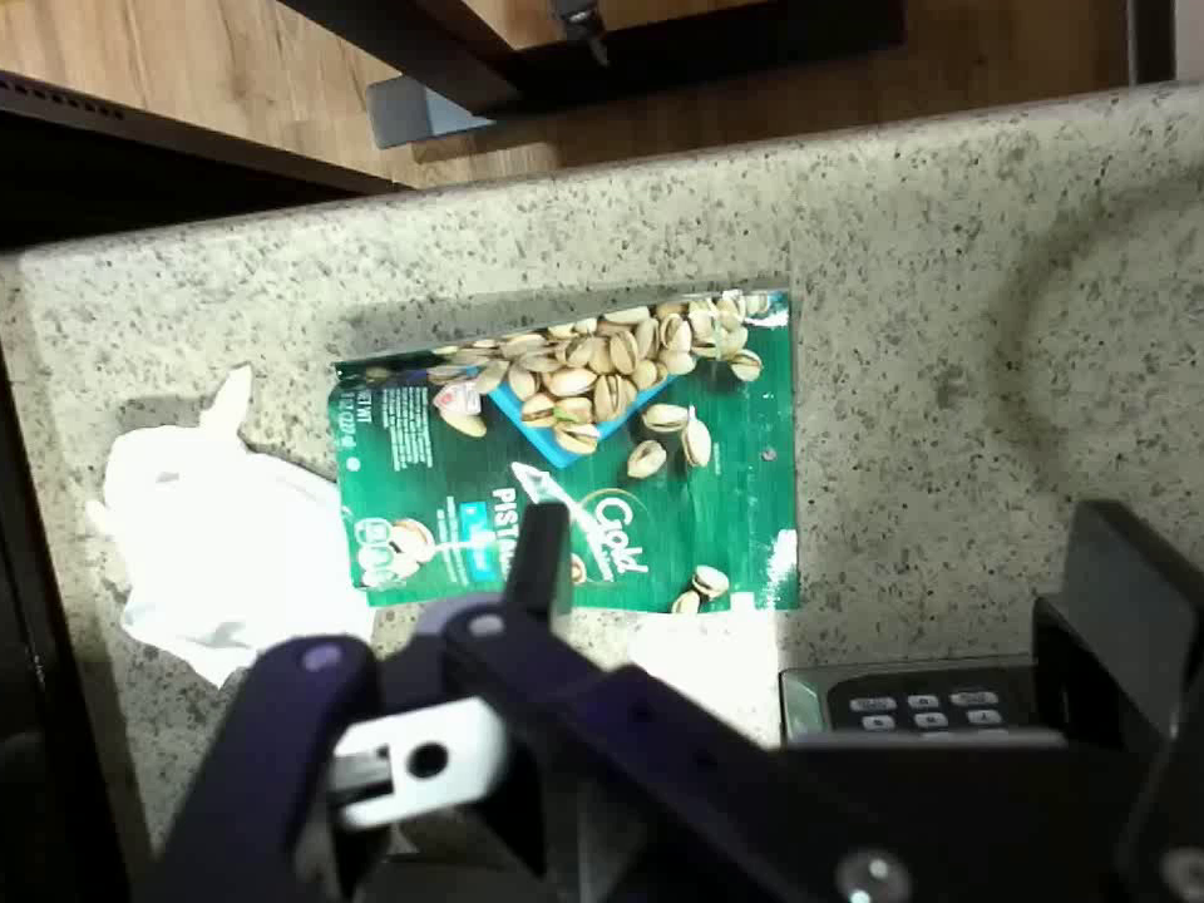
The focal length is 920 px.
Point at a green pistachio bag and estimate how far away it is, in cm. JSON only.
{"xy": [710, 487], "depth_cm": 41.0}
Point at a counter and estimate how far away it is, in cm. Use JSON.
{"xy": [912, 315], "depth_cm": 39.6}
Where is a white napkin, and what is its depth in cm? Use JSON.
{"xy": [232, 552], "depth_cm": 44.6}
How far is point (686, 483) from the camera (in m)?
0.407
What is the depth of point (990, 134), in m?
0.381
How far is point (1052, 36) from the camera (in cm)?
109.4
